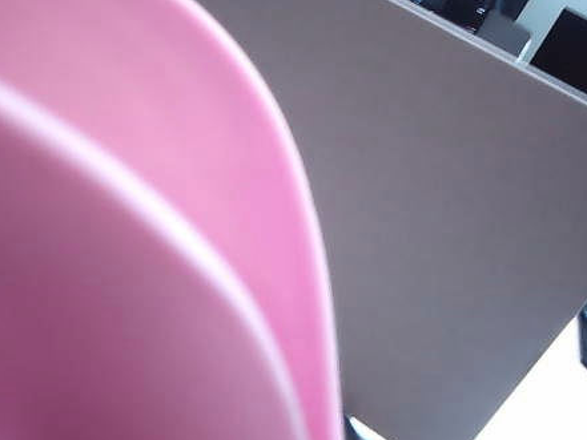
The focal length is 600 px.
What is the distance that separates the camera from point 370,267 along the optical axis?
49.1 cm

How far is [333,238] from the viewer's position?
1.620ft

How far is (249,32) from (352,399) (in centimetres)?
32.3

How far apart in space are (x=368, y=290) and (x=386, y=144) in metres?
0.124

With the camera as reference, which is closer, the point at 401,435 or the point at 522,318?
the point at 522,318

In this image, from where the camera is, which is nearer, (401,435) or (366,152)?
(366,152)

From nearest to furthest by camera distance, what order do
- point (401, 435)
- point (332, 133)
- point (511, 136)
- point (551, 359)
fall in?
point (511, 136), point (332, 133), point (401, 435), point (551, 359)

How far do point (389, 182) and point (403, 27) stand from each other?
0.115 meters

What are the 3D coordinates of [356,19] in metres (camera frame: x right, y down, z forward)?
(0.045, -0.145, 0.430)

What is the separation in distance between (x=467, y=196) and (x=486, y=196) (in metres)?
0.013

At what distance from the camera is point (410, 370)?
0.509 meters

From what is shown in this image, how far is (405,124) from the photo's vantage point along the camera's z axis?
1.454 ft

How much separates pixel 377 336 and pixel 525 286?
0.415ft

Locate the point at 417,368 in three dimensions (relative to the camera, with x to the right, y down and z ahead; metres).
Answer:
(0.102, 0.123, 0.507)

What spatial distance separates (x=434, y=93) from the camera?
1.409 ft

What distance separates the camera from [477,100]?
422 millimetres

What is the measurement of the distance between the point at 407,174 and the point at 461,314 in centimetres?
11.9

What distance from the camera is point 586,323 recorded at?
101.2 cm

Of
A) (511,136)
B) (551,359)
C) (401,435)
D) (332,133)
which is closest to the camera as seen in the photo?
(511,136)

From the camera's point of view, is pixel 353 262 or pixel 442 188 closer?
pixel 442 188

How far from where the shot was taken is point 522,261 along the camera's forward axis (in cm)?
44.7

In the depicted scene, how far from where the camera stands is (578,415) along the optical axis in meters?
0.776

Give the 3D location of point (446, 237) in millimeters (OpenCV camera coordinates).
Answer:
(117, 13, 461)
